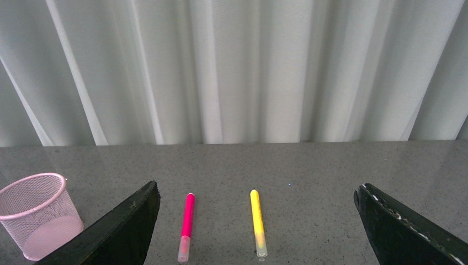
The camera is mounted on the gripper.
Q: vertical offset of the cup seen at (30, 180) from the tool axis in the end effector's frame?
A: down by 207 millimetres
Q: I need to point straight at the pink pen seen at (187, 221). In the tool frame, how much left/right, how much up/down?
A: left by 72 millimetres, down by 278 millimetres
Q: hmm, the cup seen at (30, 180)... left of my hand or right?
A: left
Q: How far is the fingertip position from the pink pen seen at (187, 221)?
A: 410 millimetres
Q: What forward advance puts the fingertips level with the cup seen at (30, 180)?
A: 288 millimetres
